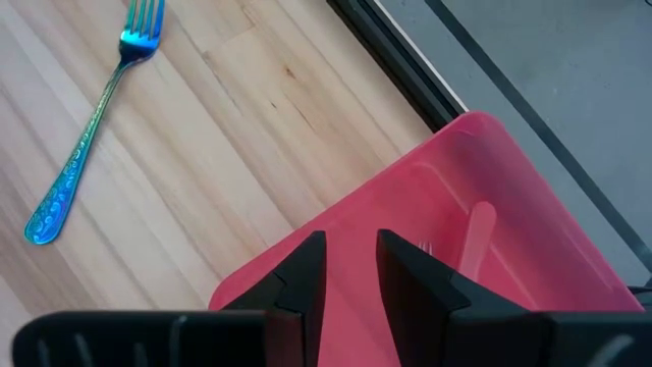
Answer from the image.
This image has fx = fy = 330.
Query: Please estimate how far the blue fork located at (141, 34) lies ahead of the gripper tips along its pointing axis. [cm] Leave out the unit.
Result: 14.8
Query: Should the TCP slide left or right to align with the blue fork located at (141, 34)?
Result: left
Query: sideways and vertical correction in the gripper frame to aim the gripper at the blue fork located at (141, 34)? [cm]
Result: left: 13.4; up: 7.4
